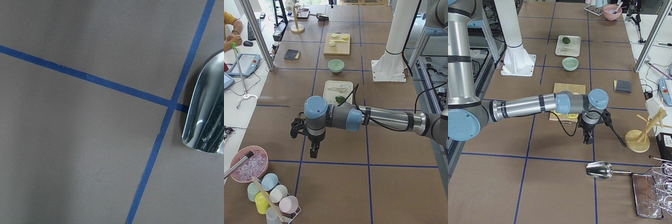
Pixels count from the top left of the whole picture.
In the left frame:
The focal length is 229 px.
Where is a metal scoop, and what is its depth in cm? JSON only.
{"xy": [216, 102], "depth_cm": 29.2}
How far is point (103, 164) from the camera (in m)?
0.334
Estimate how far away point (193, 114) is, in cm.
30.2
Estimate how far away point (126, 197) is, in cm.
33.7
